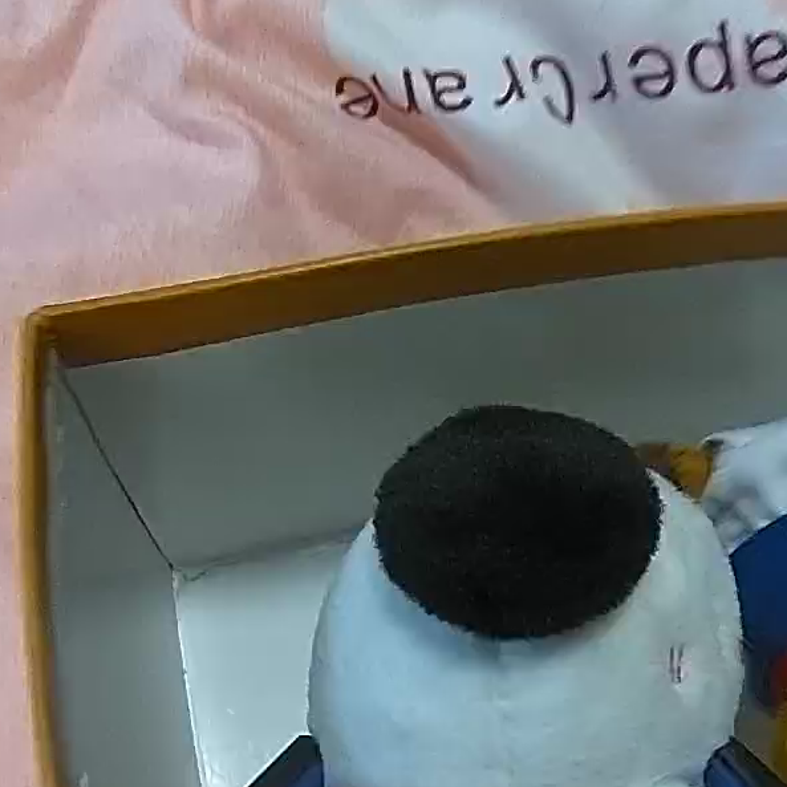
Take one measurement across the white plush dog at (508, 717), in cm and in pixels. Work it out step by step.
Actual size ≈ 6.0 cm
Edges: (309, 710), (733, 726)
Size in the image = √((733 − 309)² + (726 − 710)²) = 424 px
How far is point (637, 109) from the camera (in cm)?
28.6
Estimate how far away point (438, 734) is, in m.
0.126
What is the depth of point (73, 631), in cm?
15.3
